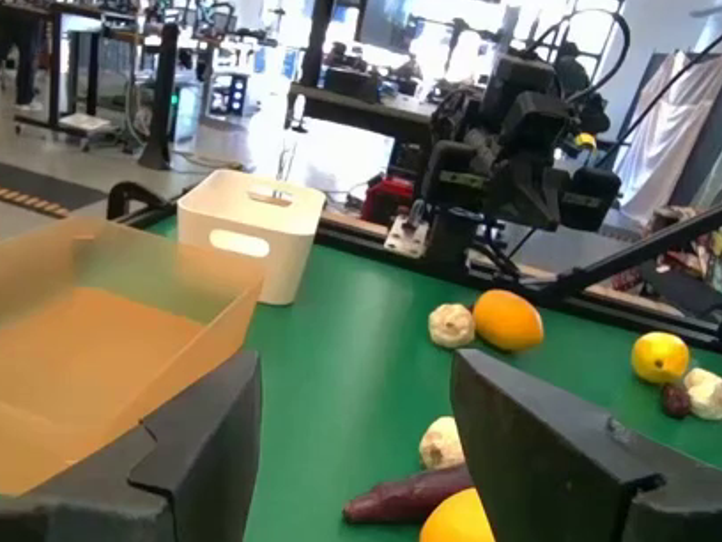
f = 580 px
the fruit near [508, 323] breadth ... 7.4 centimeters
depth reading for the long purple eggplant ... 33.2 centimeters
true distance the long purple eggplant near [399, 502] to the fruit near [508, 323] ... 30.2 centimeters
